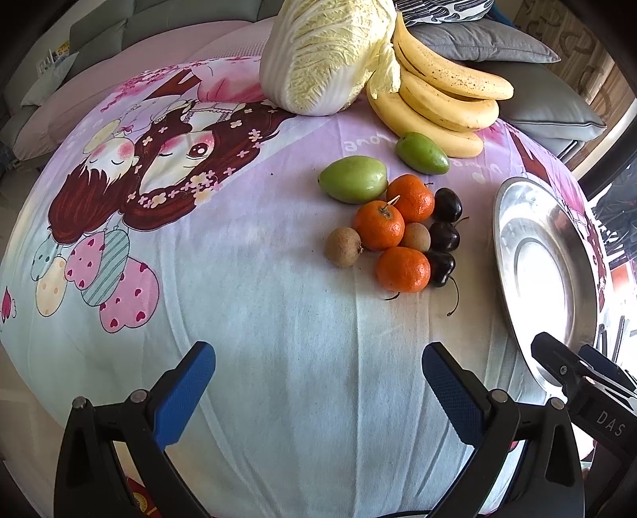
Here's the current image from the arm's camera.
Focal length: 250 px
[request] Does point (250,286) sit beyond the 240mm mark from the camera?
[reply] No
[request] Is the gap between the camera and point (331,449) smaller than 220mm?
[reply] Yes
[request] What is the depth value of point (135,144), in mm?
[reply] Approx. 199mm
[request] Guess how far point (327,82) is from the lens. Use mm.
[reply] Approx. 171mm
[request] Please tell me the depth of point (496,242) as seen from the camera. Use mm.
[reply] Approx. 156mm
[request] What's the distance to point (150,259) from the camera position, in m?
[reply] Approx. 0.163m
